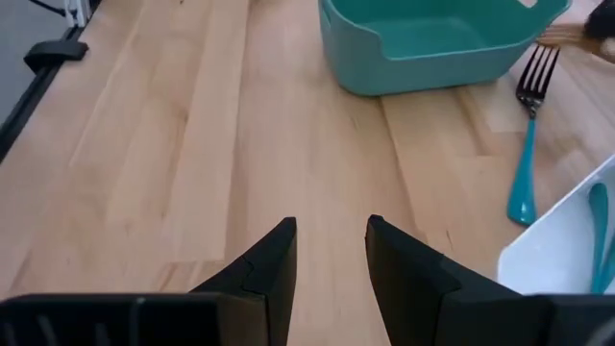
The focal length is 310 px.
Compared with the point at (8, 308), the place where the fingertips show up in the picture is higher.
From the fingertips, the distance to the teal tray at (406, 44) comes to 12.2 inches.
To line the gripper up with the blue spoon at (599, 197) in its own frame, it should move 7.9 inches to the right and 1.5 inches down.
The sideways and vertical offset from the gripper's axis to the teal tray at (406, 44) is 4.0 inches to the right and 2.8 inches up.
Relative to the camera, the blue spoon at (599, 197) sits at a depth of 8.8 inches.
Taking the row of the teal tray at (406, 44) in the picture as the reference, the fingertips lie below it.
